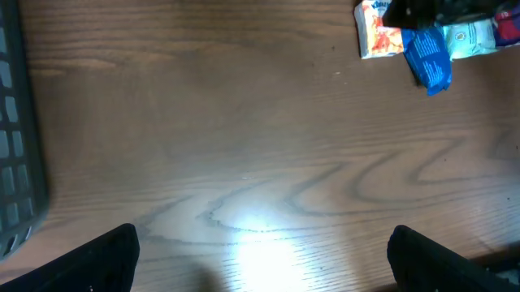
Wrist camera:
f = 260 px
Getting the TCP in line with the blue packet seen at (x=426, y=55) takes 9 inches to the right and 1 inch up.
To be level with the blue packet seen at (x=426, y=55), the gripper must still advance 13 inches.
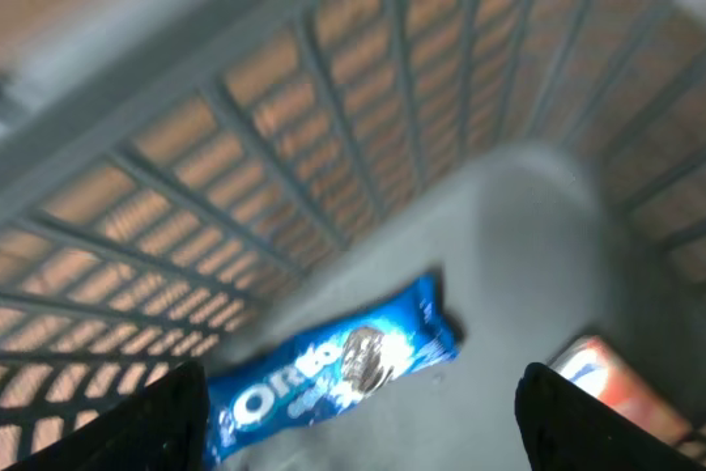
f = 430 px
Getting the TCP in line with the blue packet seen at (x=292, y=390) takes 2 inches to the left and 6 inches down.
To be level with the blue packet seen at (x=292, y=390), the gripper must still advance 6 inches.
